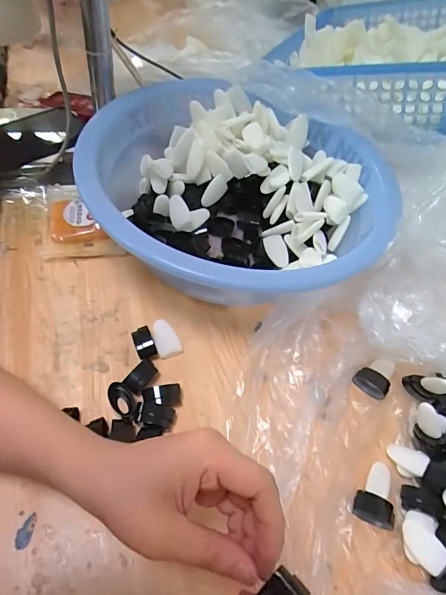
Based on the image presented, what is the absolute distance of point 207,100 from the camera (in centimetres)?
53.6

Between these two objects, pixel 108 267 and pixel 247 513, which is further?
pixel 108 267

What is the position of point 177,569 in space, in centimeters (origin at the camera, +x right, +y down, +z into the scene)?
(-3.4, 20.1, 28.5)

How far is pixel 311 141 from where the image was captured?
0.525 meters

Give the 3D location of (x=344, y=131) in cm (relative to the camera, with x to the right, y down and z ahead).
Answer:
(15.8, -21.6, 50.1)

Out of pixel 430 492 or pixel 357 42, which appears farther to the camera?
pixel 357 42

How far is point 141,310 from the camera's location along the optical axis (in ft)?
1.366

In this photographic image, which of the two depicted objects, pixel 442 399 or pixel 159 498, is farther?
pixel 442 399

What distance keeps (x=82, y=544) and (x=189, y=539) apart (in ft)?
0.426

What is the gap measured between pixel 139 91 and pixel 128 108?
0.114ft

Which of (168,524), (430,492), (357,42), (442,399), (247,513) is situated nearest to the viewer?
(168,524)

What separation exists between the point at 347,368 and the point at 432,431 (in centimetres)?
8.8

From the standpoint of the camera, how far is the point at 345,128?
0.500 m

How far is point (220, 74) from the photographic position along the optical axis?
1.692 ft

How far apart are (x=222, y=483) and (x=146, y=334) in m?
0.208

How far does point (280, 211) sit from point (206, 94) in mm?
205

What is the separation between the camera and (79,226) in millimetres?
426

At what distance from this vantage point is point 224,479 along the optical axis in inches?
8.06

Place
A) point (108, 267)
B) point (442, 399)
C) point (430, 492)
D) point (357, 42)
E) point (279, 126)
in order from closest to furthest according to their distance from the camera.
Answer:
point (430, 492), point (442, 399), point (108, 267), point (279, 126), point (357, 42)

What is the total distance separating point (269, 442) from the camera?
13.40 inches

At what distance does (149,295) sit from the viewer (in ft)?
1.413

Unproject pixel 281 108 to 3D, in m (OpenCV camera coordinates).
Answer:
(0.077, -0.251, 0.510)

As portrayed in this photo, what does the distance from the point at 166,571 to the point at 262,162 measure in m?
0.422
